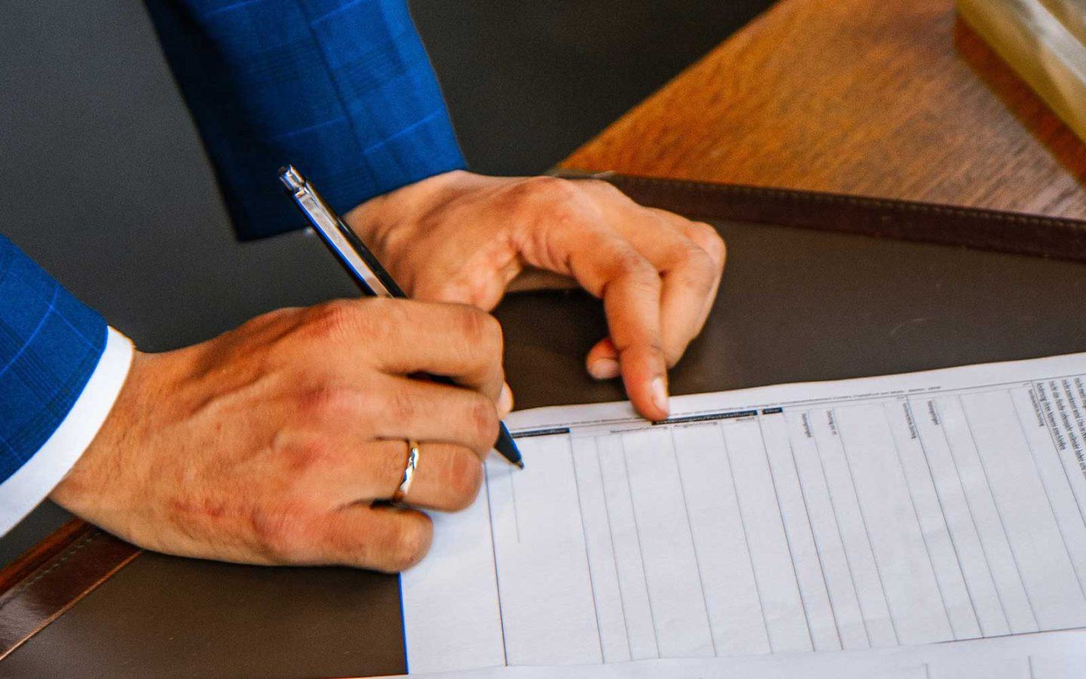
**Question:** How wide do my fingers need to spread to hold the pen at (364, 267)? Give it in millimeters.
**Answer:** 9 mm.

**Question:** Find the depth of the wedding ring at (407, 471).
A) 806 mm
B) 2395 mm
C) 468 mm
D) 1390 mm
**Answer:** C) 468 mm

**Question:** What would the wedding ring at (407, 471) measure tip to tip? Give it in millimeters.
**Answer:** 20 mm.

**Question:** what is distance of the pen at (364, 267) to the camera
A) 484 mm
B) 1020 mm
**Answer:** A) 484 mm

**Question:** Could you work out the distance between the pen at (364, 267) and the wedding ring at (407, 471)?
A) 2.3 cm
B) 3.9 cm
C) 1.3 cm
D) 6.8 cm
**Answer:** D) 6.8 cm

